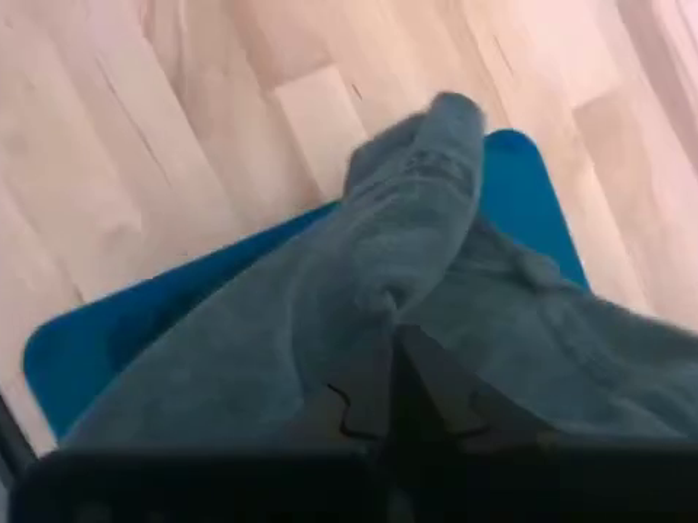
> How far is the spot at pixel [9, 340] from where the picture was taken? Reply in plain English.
The distance between the lens and the spot at pixel [9, 340] is 252 mm.
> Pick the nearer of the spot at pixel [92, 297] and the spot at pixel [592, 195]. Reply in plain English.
Checking the spot at pixel [92, 297] against the spot at pixel [592, 195], the one with less depth is the spot at pixel [92, 297].
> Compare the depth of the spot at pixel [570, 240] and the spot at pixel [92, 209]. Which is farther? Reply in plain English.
Of the spot at pixel [570, 240] and the spot at pixel [92, 209], the more remote from the camera is the spot at pixel [570, 240].
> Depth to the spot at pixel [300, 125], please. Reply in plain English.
In camera coordinates, the spot at pixel [300, 125] has a depth of 286 mm.
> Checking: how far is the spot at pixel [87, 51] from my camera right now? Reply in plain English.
The distance between the lens and the spot at pixel [87, 51] is 256 mm.
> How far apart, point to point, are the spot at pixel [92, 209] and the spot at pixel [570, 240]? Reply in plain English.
The spot at pixel [92, 209] and the spot at pixel [570, 240] sit about 307 mm from each other.
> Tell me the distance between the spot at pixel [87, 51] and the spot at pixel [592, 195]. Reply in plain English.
The segment joining the spot at pixel [87, 51] and the spot at pixel [592, 195] has a length of 337 mm.
